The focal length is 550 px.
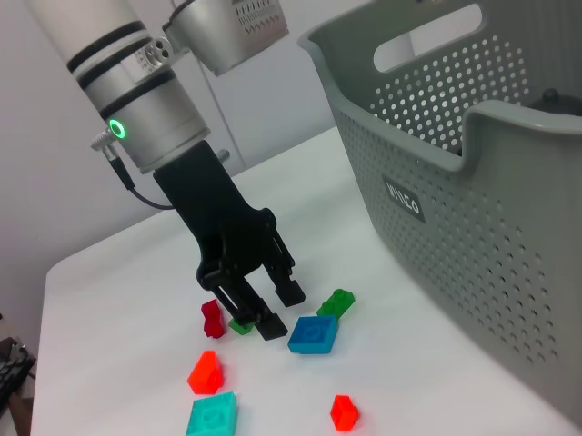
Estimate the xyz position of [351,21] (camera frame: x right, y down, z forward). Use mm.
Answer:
(47, -172, 476)

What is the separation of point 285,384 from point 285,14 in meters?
0.53

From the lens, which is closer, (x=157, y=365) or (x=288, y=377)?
(x=288, y=377)

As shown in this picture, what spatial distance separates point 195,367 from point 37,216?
43.4cm

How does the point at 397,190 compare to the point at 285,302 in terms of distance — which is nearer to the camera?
the point at 397,190

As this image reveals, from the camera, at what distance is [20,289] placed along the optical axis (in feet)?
2.58

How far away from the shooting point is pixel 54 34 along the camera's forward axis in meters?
0.34

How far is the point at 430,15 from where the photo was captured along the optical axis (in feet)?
1.63

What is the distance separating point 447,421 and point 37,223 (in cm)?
62.3

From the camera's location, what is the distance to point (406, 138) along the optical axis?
0.31 m

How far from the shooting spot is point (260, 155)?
826mm

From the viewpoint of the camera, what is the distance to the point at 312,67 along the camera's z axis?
797 mm

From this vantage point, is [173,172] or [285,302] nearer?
[173,172]

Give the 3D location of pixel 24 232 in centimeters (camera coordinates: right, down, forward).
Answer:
(-37.0, 1.7, 75.6)

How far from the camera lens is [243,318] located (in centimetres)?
41.9

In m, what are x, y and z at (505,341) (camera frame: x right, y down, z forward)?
(0.122, 0.071, 0.325)

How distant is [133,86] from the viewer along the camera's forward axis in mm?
346

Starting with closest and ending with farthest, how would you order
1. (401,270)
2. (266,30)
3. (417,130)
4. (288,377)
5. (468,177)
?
(468,177) → (266,30) → (288,377) → (401,270) → (417,130)

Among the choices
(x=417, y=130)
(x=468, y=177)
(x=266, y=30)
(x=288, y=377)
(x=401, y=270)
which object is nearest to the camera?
(x=468, y=177)

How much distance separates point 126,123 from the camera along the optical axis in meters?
0.36

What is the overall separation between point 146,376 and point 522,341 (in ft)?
1.03

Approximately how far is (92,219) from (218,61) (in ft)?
1.64

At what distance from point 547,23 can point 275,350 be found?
380 mm
